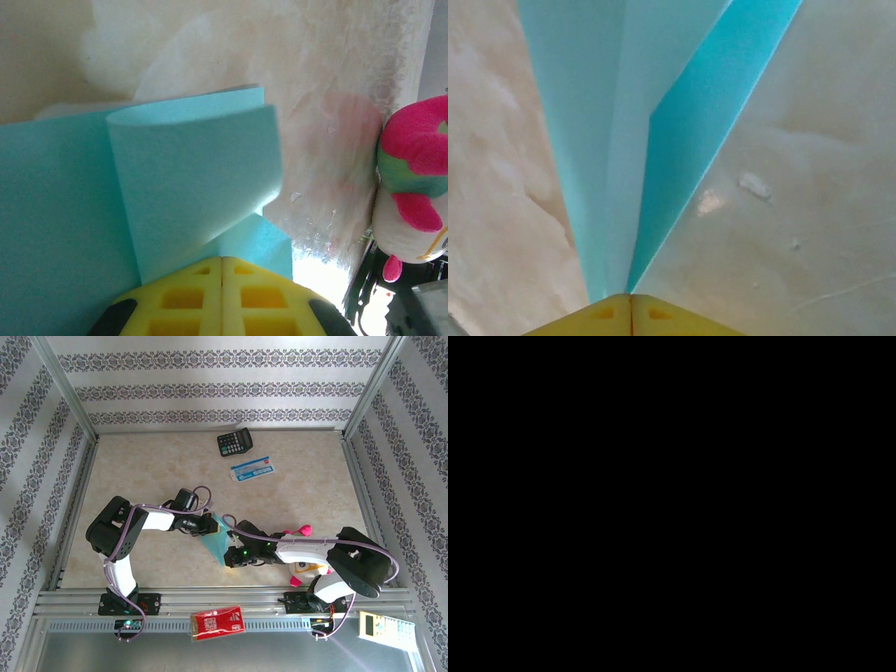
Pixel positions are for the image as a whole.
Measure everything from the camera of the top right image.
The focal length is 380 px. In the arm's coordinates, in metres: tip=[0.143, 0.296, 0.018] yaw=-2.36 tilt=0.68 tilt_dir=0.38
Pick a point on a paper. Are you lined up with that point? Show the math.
Paper: at (608, 81)
Spot straight below the gripper: (650, 299)
Gap right in the image: about -0.013 m
Gap up in the image: about 0.057 m
Image right, in the arm's axes = (cos(yaw), sin(yaw)) = (cos(-2.36), sin(-2.36)) = (-0.710, -0.704)
Image up, in the arm's axes = (-sin(yaw), cos(yaw)) = (0.704, -0.710)
Move = gap right * image right + gap up * image up = -0.013 * (-0.710, -0.704) + 0.057 * (0.704, -0.710) = (0.049, -0.031) m
Goal = tip + move = (0.143, 0.296) + (0.049, -0.031) = (0.192, 0.265) m
Length of the move = sqrt(0.049^2 + (-0.031)^2) = 0.058 m
Lined up (within 0.02 m)? 0.058 >= 0.02, so no
